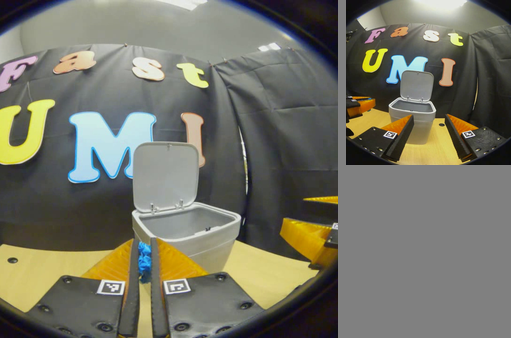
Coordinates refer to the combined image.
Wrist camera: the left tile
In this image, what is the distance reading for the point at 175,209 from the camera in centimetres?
48.6

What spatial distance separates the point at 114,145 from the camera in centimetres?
64.5

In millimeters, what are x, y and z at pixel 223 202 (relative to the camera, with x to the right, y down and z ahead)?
(378, 252, 970)

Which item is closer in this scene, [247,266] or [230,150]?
[247,266]

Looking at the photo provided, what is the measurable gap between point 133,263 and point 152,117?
778 mm

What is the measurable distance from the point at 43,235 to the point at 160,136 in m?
0.83

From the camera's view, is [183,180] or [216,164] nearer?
[183,180]

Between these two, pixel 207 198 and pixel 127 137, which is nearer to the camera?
pixel 127 137

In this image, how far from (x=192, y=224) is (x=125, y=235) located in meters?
0.35

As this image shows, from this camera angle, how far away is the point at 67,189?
0.53 m

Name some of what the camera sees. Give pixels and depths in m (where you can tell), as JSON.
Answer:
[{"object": "crumpled paper", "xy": [144, 262], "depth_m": 0.090}, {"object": "garbage bin", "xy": [192, 232]}, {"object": "table", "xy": [39, 277]}, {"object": "black cloth wall", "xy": [288, 141]}]

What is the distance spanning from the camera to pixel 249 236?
2.931 feet

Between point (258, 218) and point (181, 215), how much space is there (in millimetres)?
746

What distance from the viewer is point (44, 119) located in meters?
0.48

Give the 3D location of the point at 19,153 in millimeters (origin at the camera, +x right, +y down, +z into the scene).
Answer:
(-647, -88, 413)

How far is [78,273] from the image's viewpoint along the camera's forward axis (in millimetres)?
355

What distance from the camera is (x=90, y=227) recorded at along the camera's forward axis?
56.3cm

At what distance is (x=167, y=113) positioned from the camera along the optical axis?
0.81 metres
